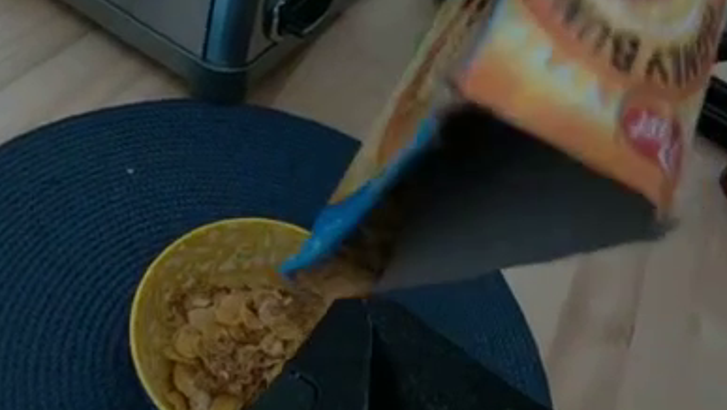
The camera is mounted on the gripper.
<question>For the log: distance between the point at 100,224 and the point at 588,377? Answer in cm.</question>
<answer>31.9</answer>
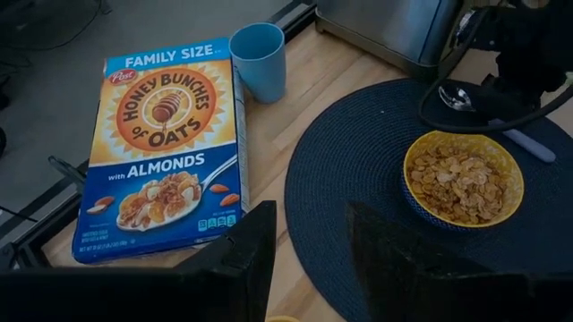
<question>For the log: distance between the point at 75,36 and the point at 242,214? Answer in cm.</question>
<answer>260.4</answer>
